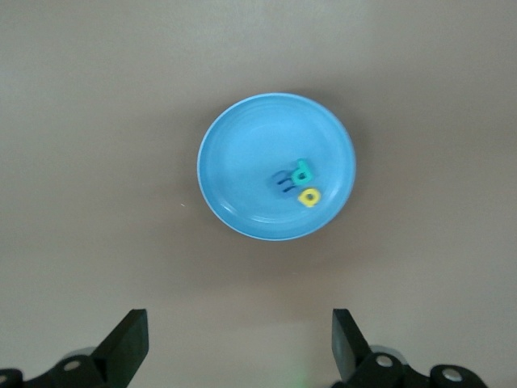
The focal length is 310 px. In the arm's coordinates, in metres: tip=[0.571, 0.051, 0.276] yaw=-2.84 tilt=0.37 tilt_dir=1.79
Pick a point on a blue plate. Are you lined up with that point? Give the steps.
Blue plate: pixel (277, 158)
Spot straight below the gripper: (258, 155)
Error right in the picture ≈ 0.024 m
Error up in the picture ≈ -0.004 m
Picture right, in the arm's axes = (cos(yaw), sin(yaw)) = (cos(-2.84), sin(-2.84)) = (-0.955, -0.297)
Picture up, in the arm's axes = (-sin(yaw), cos(yaw)) = (0.297, -0.955)
Move = error right · picture right + error up · picture up = 0.024 · (-0.955, -0.297) + (-0.004) · (0.297, -0.955) = (-0.024, -0.003) m
New position = tip + move = (0.571, 0.051) + (-0.024, -0.003) = (0.547, 0.048) m
Length of the move = √((-0.024)² + (-0.003)²) = 0.024 m
Lined up (within 0.02 m)? 0.024 ≥ 0.02, so no
